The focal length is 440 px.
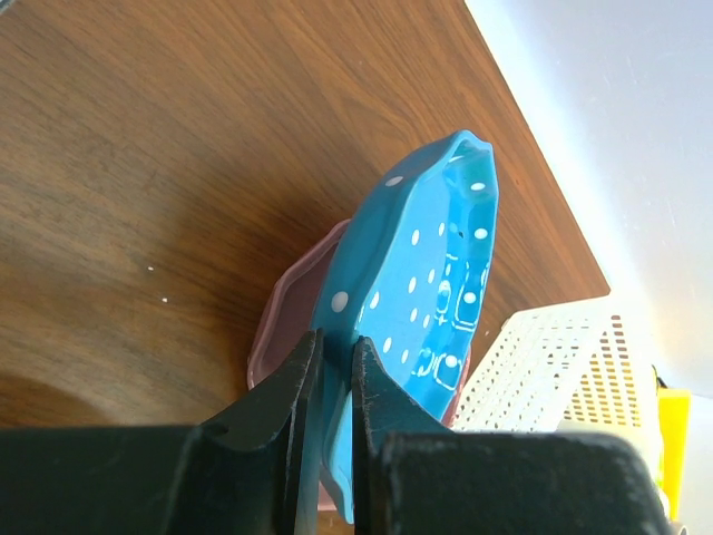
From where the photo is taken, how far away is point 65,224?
185mm

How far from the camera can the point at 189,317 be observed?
22.4 cm

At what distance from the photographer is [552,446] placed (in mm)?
33

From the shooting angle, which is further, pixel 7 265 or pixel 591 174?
pixel 591 174

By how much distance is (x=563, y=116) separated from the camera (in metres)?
0.458

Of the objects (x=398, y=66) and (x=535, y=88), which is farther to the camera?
(x=535, y=88)

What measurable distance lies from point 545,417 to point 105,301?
0.261m

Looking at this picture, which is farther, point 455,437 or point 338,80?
point 338,80

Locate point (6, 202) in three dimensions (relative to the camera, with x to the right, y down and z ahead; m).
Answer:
(-0.143, -0.027, 0.171)

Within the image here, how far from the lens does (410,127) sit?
0.326m

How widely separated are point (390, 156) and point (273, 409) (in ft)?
0.844

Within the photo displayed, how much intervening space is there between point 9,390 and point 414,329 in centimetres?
18.7

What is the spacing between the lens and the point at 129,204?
20.1 cm

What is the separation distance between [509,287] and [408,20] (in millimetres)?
261

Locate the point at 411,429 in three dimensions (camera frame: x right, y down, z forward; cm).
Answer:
(0.8, 2.8, 7.5)

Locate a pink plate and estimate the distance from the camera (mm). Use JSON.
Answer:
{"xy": [287, 323], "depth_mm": 250}

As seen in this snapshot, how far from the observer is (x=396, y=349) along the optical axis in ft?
0.733

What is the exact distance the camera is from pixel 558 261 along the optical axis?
0.513 m
